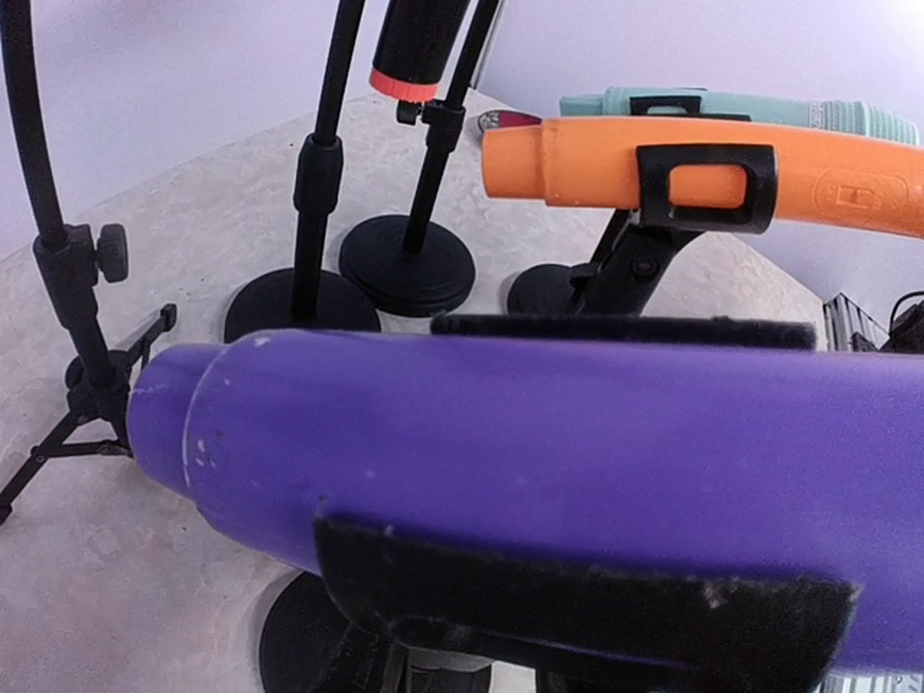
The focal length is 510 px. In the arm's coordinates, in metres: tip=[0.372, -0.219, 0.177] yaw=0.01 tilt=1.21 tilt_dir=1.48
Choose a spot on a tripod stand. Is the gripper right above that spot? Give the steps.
Tripod stand: pixel (72, 260)
Where the gripper would land: (469, 599)
Error right in the picture ≈ -0.139 m
Error up in the picture ≈ 0.095 m
Picture right, in the arm's axes = (cos(yaw), sin(yaw)) = (cos(0.01), sin(0.01)) = (1.000, 0.010)
Picture up, in the arm's axes = (-sin(yaw), cos(yaw)) = (-0.010, 1.000)
Move = error right × picture right + error up × picture up = -0.139 × (1.000, 0.010) + 0.095 × (-0.010, 1.000) = (-0.140, 0.094) m
New position = tip + move = (0.372, -0.219) + (-0.140, 0.094) = (0.232, -0.125) m
Length of the move = √((-0.140)² + 0.094²) = 0.169 m
Lined up (within 0.02 m)? 0.169 ≥ 0.02, so no
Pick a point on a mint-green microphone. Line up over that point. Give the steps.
Mint-green microphone: pixel (842, 116)
Where the gripper would land: (469, 599)
Error right in the picture ≈ 0.195 m
Error up in the picture ≈ 0.204 m
Picture right, in the arm's axes = (cos(yaw), sin(yaw)) = (cos(0.01), sin(0.01)) = (1.000, 0.010)
Picture up, in the arm's axes = (-sin(yaw), cos(yaw)) = (-0.010, 1.000)
Move = error right × picture right + error up × picture up = 0.195 × (1.000, 0.010) + 0.204 × (-0.010, 1.000) = (0.193, 0.206) m
New position = tip + move = (0.372, -0.219) + (0.193, 0.206) = (0.565, -0.013) m
Length of the move = √(0.193² + 0.206²) = 0.282 m
Lined up before moving (within 0.02 m)? 0.282 ≥ 0.02, so no
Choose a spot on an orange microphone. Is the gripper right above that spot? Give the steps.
Orange microphone: pixel (839, 179)
Where the gripper would land: (469, 599)
Error right in the picture ≈ 0.106 m
Error up in the picture ≈ 0.098 m
Picture right, in the arm's axes = (cos(yaw), sin(yaw)) = (cos(0.01), sin(0.01)) = (1.000, 0.010)
Picture up, in the arm's axes = (-sin(yaw), cos(yaw)) = (-0.010, 1.000)
Move = error right × picture right + error up × picture up = 0.106 × (1.000, 0.010) + 0.098 × (-0.010, 1.000) = (0.105, 0.099) m
New position = tip + move = (0.372, -0.219) + (0.105, 0.099) = (0.477, -0.120) m
Length of the move = √(0.105² + 0.099²) = 0.144 m
Lined up (within 0.02 m)? 0.144 ≥ 0.02, so no
